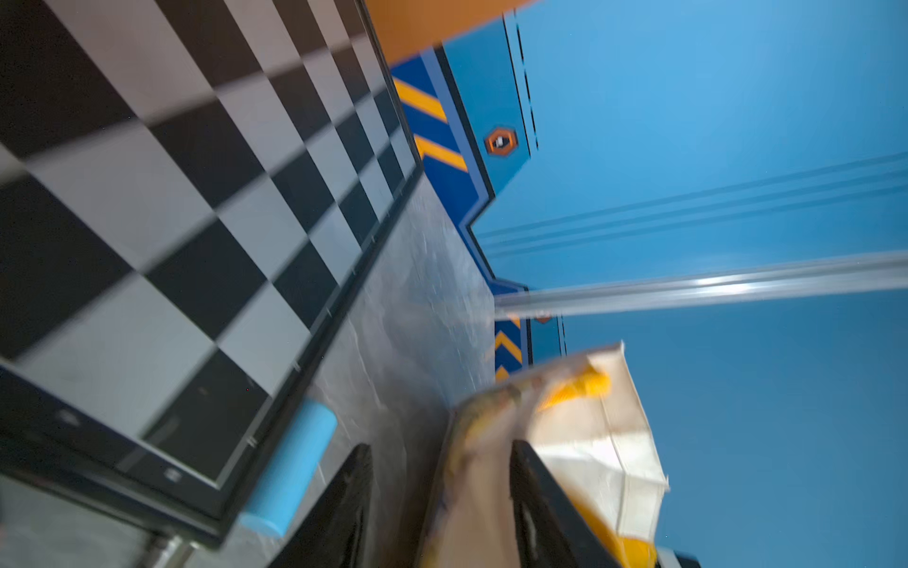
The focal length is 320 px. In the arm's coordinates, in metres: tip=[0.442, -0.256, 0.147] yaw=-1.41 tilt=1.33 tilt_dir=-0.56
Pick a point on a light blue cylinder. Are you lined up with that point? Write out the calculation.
Light blue cylinder: pixel (266, 515)
Where the gripper would land if lowered vertically: (227, 445)
Error right in the image: about 0.034 m
Error up in the image: about -0.031 m
Image right, in the arm's axes = (cos(yaw), sin(yaw)) = (cos(-1.41), sin(-1.41)) = (0.160, -0.987)
Image up, in the arm's axes = (-sin(yaw), cos(yaw)) = (0.987, 0.160)
Move = error right * image right + error up * image up = 0.034 * (0.160, -0.987) + (-0.031) * (0.987, 0.160) = (-0.025, -0.039) m
New position = tip + move = (0.442, -0.256) + (-0.025, -0.039) = (0.417, -0.295) m
Distance to move = sqrt((-0.025)^2 + (-0.039)^2) = 0.046 m
Lined up (within 0.02 m)? 0.046 >= 0.02, so no
